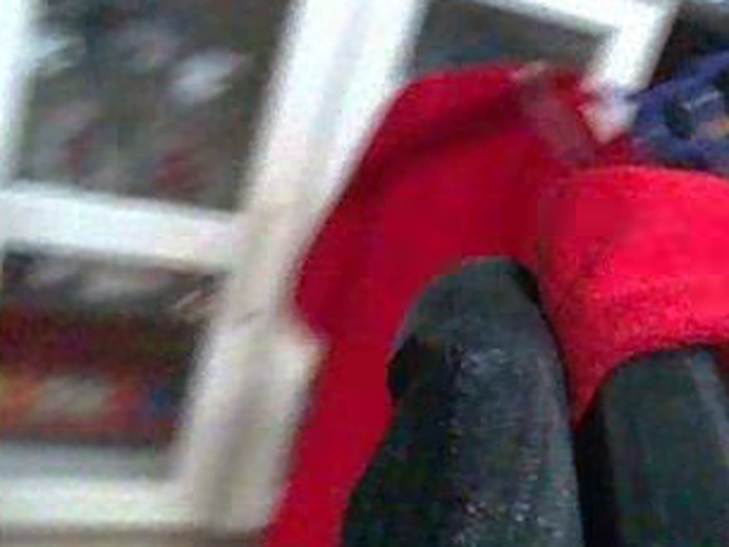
Input: Need the farther of the surface at (228,371) and the surface at (87,27) from the camera.
Output: the surface at (228,371)
Input: which one closer to camera, the surface at (610,294) or the surface at (409,3)?
Output: the surface at (610,294)
Input: What's the depth of the surface at (218,409) in this frame? No need to be exact. Spell it out.
Output: one hundred seventeen centimetres
Input: please estimate depth for the surface at (316,99)
No need to be exact. Spell it out.
Output: one hundred centimetres
Input: The surface at (527,526) is how far from the camera? No need to be exact. Spell it out.
Output: six centimetres
